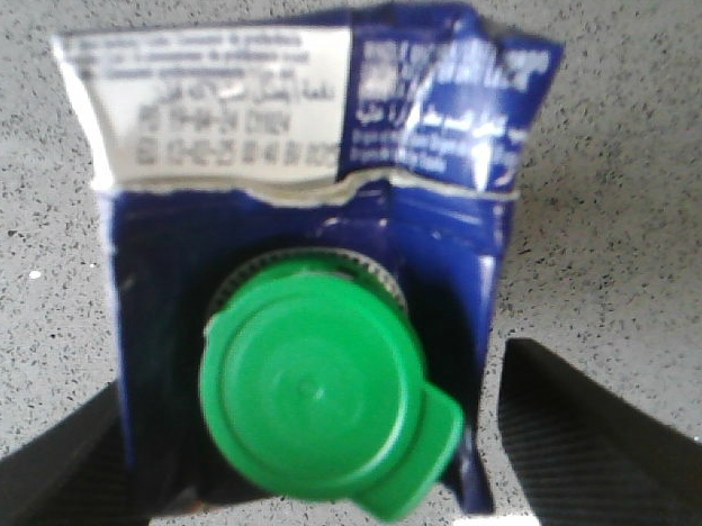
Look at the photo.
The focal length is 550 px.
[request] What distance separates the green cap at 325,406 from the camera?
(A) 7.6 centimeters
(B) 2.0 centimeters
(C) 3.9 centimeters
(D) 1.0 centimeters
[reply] A
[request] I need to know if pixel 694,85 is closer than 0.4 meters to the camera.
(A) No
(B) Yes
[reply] B
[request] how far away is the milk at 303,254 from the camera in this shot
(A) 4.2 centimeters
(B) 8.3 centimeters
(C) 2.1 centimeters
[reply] B
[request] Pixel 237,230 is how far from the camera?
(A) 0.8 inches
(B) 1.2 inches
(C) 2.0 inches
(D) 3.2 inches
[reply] D
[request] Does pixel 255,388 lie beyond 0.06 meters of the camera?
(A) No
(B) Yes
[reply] B
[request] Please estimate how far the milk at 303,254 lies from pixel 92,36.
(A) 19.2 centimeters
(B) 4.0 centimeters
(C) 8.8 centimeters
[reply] B
